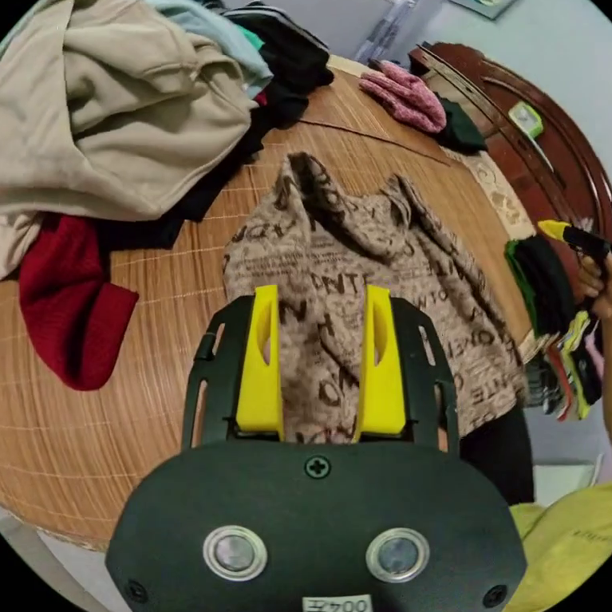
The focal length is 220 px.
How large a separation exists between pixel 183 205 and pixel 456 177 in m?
1.065

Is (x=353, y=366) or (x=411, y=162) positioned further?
(x=411, y=162)

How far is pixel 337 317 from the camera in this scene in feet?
1.127

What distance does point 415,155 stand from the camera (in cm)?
65.5

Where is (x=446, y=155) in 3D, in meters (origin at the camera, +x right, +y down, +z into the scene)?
(0.685, -0.730, 0.809)

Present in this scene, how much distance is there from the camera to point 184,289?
0.295m

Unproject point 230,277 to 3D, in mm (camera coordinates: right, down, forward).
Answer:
(-108, -40, 308)

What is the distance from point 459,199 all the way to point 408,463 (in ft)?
3.202

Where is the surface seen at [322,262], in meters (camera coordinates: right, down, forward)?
(0.028, -0.074, 0.375)

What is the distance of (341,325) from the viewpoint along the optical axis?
341 mm

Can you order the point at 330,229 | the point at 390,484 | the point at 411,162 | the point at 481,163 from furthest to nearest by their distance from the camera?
the point at 481,163 → the point at 411,162 → the point at 330,229 → the point at 390,484

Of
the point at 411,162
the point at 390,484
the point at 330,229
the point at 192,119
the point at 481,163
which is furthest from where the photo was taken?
the point at 481,163

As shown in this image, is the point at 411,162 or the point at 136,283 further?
the point at 411,162

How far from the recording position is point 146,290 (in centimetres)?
27.4

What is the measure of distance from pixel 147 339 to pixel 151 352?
18 millimetres

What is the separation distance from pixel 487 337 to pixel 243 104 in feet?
2.360

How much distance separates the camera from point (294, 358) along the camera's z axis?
306mm

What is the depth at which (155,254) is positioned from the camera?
29.0cm

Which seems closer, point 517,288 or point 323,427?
point 323,427

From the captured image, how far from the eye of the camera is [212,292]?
0.307 metres

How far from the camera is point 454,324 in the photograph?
1.505 feet

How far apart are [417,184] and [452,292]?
37.2 centimetres

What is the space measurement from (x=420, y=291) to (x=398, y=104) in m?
0.872
